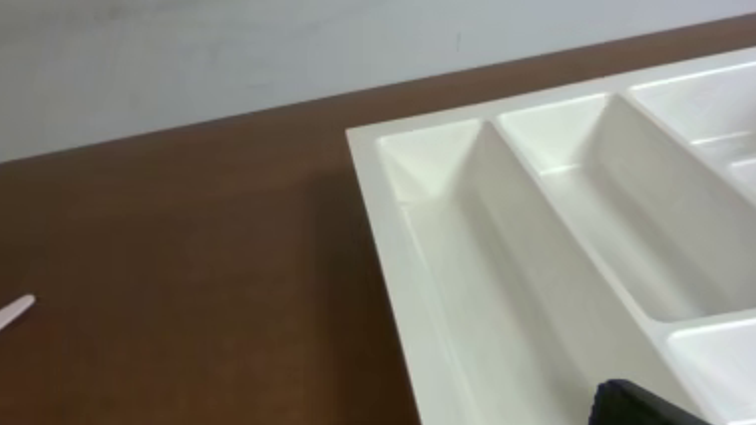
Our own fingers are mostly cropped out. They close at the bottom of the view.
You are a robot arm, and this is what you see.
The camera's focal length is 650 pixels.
[request] Which way should I jog the tool to line it up with the white plastic five-compartment cutlery tray @ [647, 224], left or right?
[A] right [B] left
[reply] [A] right
[request] distance camera the white plastic five-compartment cutlery tray @ [647, 224]
[A] 365 mm [B] 529 mm [C] 767 mm
[reply] [A] 365 mm
